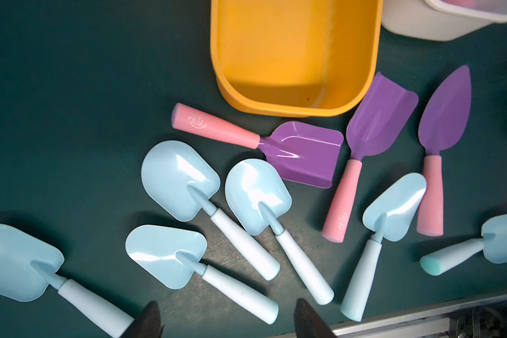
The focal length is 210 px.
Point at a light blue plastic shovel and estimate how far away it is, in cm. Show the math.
Location: (390, 213)
Endpoints: (341, 311), (409, 173)
Size in the image = √((409 − 341)² + (311 − 173)²) = 154 px
Actual size ≈ 19.7 cm
Distance from the camera = focal length × actual size / size in the image = 210 × 19.7 / 154 = 26.9 cm
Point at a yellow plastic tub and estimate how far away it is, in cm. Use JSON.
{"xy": [294, 34], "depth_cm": 25.5}
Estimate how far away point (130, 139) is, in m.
0.244
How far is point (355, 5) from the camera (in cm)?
22.5
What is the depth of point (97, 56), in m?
0.230
